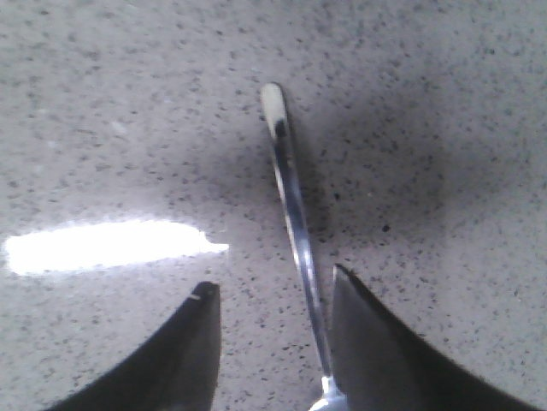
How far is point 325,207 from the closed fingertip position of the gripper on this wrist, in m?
0.080

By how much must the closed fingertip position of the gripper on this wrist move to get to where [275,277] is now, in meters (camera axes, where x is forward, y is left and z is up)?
(0.076, 0.001, -0.006)

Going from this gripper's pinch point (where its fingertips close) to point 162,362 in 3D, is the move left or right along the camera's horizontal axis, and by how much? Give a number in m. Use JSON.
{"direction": "left", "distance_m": 0.022}

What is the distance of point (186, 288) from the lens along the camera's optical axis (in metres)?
0.191

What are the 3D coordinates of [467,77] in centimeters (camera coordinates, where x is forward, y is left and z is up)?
(18.3, -8.5, 5.1)

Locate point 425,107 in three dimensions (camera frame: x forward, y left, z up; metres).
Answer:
(0.184, -0.067, 0.038)

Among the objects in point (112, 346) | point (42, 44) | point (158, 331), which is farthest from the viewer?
point (112, 346)

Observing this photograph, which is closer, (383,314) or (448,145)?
(383,314)

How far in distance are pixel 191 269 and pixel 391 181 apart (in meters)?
0.098

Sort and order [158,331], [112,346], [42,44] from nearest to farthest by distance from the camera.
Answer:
[158,331] < [42,44] < [112,346]

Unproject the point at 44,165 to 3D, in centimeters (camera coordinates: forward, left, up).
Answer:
(17.9, 9.6, 1.3)

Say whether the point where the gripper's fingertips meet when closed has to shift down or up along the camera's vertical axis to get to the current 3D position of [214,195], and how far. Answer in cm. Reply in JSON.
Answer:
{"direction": "up", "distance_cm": 3.2}

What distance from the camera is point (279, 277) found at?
193mm

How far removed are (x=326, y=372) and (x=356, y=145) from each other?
0.354 ft

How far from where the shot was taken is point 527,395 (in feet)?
0.685

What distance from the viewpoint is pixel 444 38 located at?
18.0 centimetres

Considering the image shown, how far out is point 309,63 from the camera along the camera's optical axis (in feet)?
0.585

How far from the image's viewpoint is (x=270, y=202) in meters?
0.187

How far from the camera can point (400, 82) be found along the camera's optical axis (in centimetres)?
18.2

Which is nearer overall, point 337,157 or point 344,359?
point 344,359

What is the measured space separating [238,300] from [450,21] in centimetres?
15.2

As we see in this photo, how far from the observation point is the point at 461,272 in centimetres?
19.7

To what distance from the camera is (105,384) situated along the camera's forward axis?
0.069m

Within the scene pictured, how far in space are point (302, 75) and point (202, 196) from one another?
0.068 meters

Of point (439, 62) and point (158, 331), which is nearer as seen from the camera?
point (158, 331)

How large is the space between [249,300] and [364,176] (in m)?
0.076

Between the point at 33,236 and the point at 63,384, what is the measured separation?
0.070m
